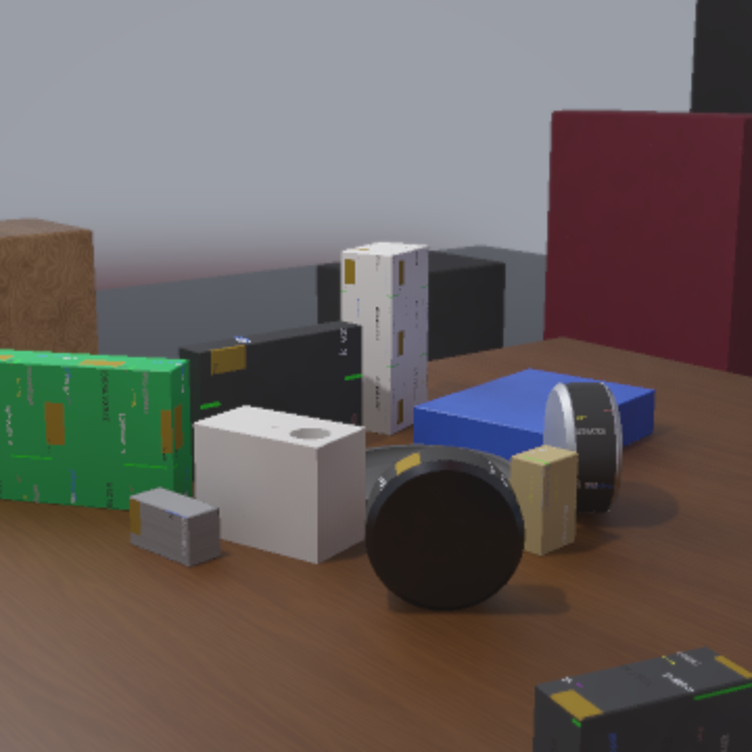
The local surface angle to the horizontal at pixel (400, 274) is 90 deg.
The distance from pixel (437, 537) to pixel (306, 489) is 105 millimeters.
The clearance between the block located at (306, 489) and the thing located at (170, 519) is 17 millimeters.
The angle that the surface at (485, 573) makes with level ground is 90 deg.
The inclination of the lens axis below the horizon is 13 deg.
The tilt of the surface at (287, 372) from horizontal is 90 deg.
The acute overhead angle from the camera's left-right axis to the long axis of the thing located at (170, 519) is 42 deg.
